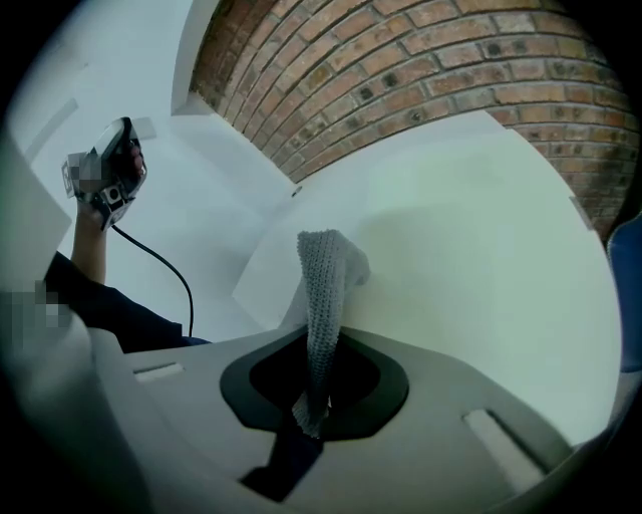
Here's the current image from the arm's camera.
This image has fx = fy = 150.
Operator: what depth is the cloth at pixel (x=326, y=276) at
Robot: 8.3 centimetres
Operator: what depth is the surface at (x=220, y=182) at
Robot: 53.8 centimetres
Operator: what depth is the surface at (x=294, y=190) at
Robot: 70.0 centimetres
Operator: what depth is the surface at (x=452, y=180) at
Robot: 20.0 centimetres
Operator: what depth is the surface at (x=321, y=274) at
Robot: 8.3 centimetres
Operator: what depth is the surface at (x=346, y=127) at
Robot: 41.4 centimetres
